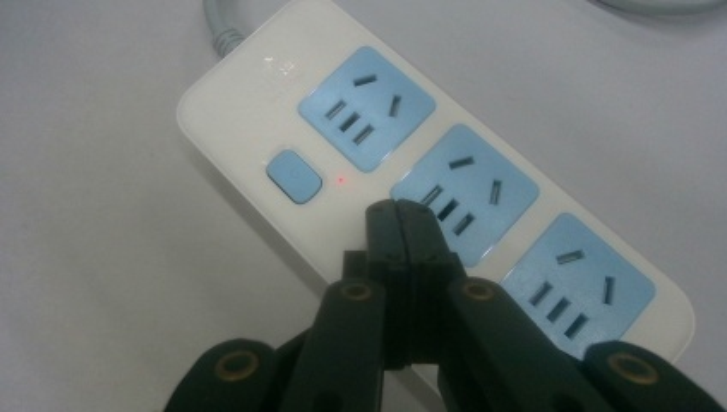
**Question:** What's the front-to-back distance from the spot at (336, 193) to the spot at (62, 124), relative to the camera in millimeters? Roughly is fine. Just the number.
**Answer:** 41

**Question:** How far would I have to move to get from the spot at (698, 337) to the blue switch seen at (294, 177) in a straight line in millimeters? Roughly is fine. Just the number.
**Answer:** 152

**Question:** distance camera the spot at (314, 213)
Report lengths in millimeters. Roughly is fine. Just the number.
**Answer:** 115

